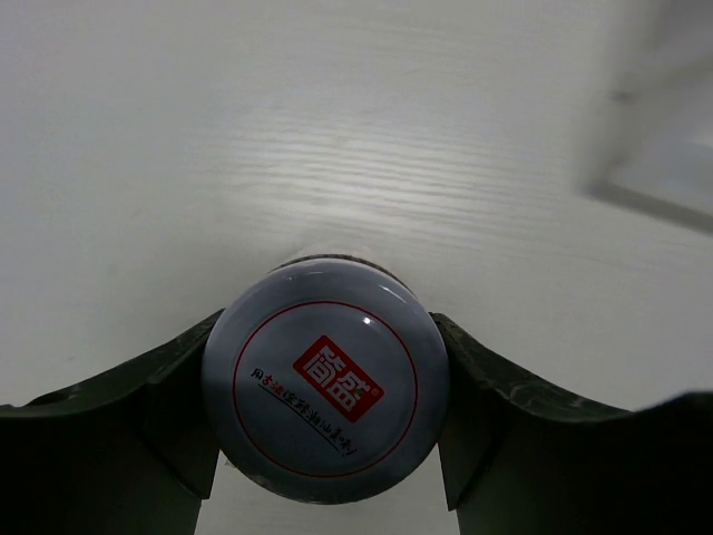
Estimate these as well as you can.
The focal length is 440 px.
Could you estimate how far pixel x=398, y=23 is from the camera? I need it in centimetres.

around 21.3 cm

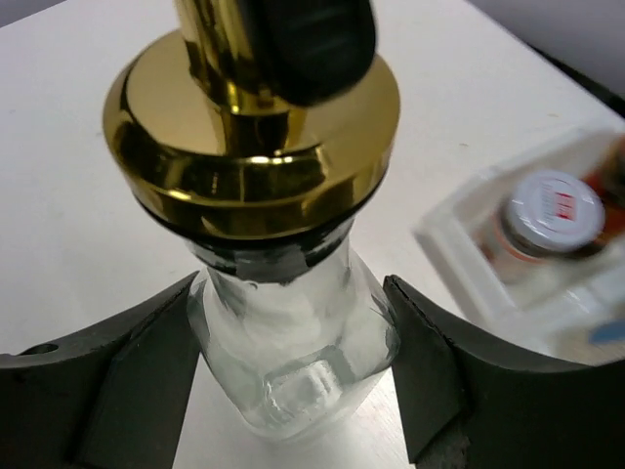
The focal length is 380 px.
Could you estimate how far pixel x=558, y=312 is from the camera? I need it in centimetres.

around 27.7 cm

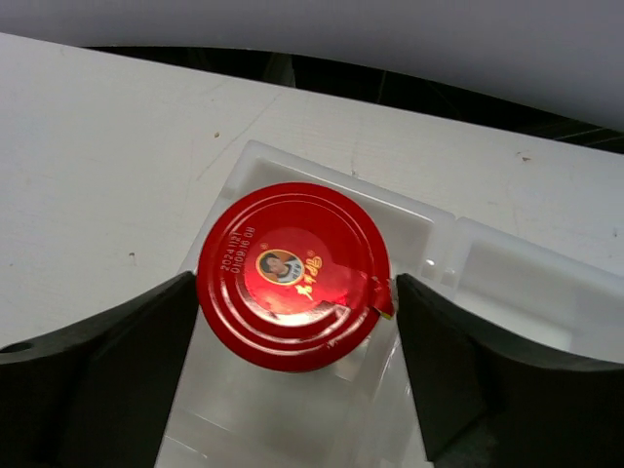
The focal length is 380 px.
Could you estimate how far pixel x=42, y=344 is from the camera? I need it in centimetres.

around 7.7 cm

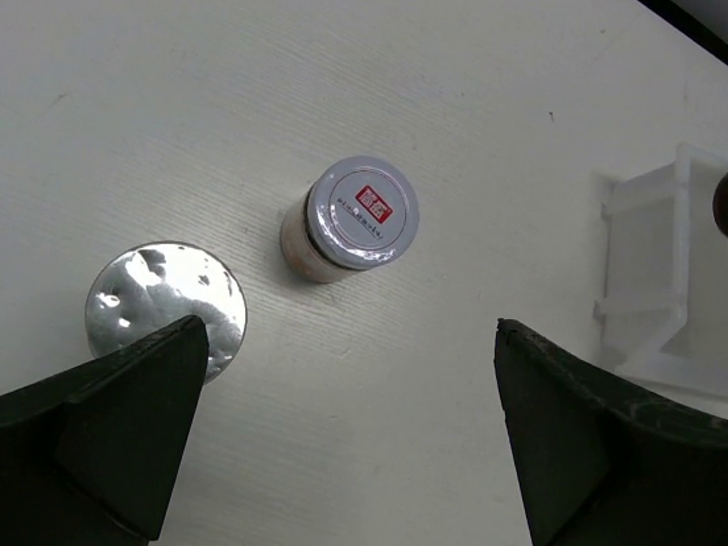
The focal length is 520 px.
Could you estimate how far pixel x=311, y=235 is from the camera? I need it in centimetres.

around 27.5 cm

